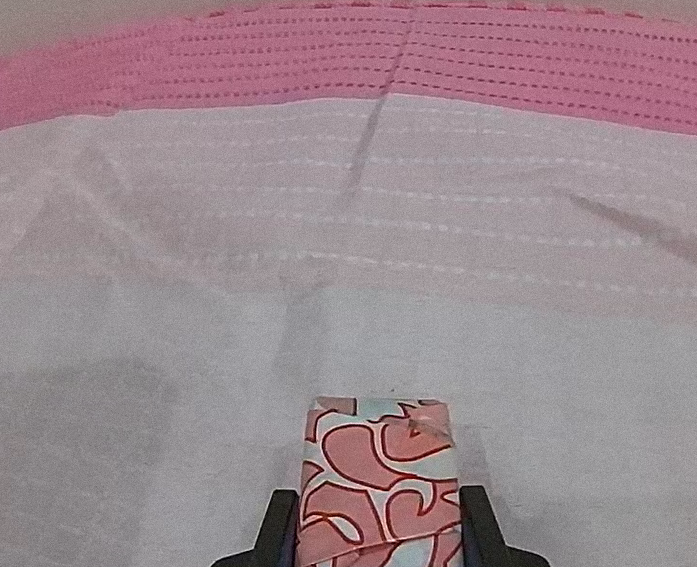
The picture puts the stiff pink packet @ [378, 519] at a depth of 10.1cm.
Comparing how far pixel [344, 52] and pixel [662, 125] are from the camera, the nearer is pixel [662, 125].
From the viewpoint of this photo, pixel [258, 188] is 22.6cm away.
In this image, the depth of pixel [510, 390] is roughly 14.7cm.
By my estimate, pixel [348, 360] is 16.0cm from the camera.
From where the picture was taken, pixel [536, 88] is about 27.4cm away.
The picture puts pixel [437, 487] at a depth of 10.7cm.
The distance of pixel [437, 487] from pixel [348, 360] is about 5.8cm.
